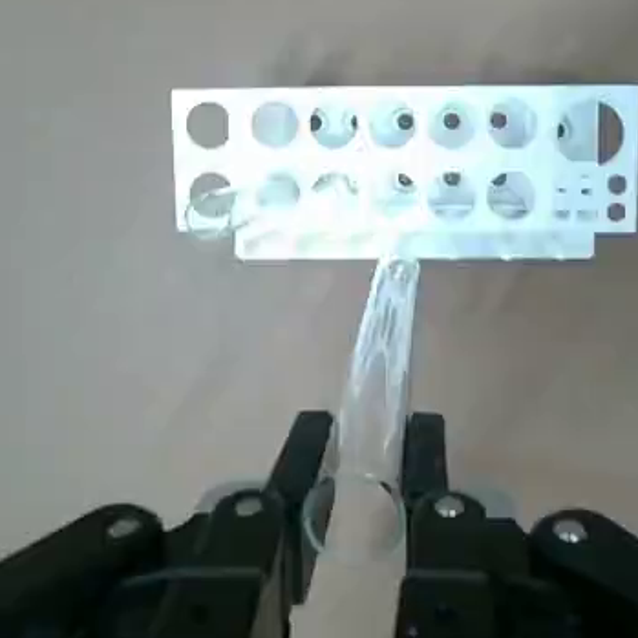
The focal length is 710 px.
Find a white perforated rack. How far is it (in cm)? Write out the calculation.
Position in the image: (461, 172)
Edges: (174, 172), (637, 172)
Apparent span = 637 − 174 = 463 px
Real span ≈ 22.2 cm
Depth = focal length × real span ÷ apparent span = 710 × 22.2 ÷ 463 = 34.0 cm
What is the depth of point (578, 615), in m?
0.101
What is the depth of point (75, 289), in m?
0.458
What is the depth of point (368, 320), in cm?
30.7
